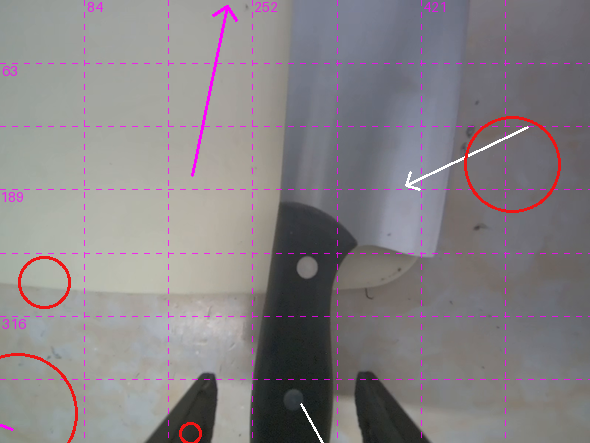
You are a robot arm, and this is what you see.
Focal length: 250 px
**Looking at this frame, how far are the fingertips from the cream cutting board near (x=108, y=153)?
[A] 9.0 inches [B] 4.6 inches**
B

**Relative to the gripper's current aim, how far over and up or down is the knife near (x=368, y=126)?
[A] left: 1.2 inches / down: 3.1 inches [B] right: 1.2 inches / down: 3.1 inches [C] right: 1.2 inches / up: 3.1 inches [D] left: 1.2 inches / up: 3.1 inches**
C

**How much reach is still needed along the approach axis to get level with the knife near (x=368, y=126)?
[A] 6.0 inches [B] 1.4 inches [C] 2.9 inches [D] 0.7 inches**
B

